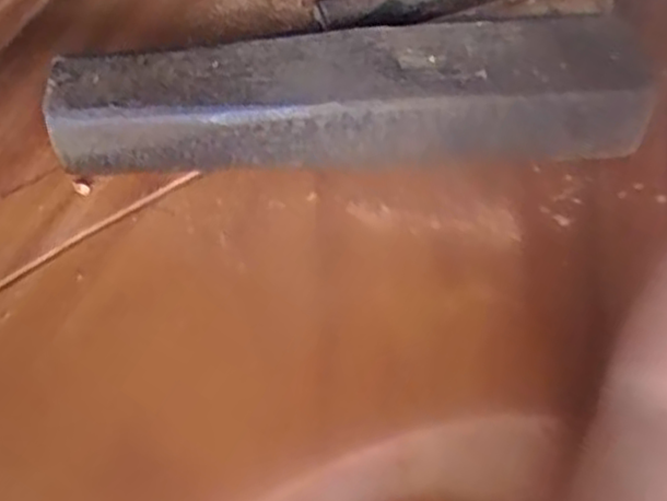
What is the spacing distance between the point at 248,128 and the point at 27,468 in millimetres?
159

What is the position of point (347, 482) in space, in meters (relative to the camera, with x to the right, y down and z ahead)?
(0.005, 0.080, 0.261)

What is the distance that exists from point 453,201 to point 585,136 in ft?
0.214

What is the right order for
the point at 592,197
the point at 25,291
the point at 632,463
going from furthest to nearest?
the point at 592,197
the point at 25,291
the point at 632,463

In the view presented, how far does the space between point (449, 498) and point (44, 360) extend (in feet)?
0.514

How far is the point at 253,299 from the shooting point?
0.302 m

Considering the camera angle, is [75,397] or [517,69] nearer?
[75,397]

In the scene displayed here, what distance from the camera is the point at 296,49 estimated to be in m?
0.340

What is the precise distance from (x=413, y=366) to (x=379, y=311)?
2.8 cm

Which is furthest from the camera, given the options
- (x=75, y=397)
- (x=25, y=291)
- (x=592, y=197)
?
(x=592, y=197)

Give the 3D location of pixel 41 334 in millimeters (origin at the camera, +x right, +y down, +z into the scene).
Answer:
(-114, 33, 292)

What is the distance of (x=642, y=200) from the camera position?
1.114ft

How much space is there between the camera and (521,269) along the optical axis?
317 mm

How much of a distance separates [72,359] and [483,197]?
0.186 metres

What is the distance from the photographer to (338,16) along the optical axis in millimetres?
379

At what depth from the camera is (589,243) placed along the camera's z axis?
0.325m

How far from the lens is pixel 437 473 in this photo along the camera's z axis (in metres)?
0.263

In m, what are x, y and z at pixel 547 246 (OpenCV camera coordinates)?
(0.090, -0.002, 0.324)

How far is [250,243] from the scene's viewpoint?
1.053 feet

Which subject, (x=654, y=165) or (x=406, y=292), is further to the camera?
(x=654, y=165)

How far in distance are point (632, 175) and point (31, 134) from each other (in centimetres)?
28.5

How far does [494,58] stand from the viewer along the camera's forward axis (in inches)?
13.47
